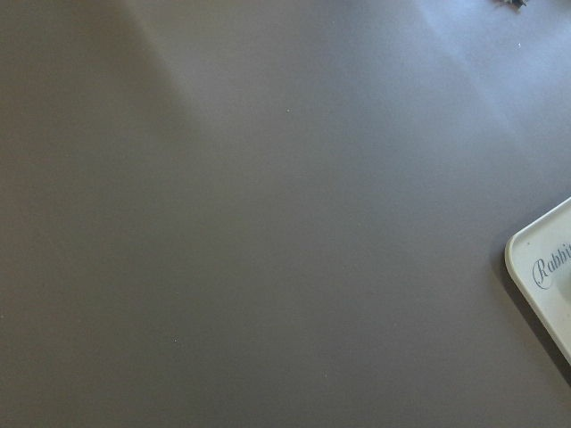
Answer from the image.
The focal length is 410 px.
From where the picture was taken, the spot at pixel 48,12 is about 372 mm away.
Depth-wise, of the spot at pixel 497,32 and the spot at pixel 219,327, the nearer is the spot at pixel 219,327.
Looking through the camera, the spot at pixel 199,388 is about 293 mm away.
The Euclidean distance from the spot at pixel 497,32 to the spot at pixel 457,250 measures 336 mm.
The estimated depth of the spot at pixel 221,160 from the camera is 365 mm.
The spot at pixel 221,160 and the spot at pixel 285,357 are 173 mm apart.
From the lens, the spot at pixel 457,250 is about 400 mm away.
The spot at pixel 285,357 appears at a camera distance of 318 mm.
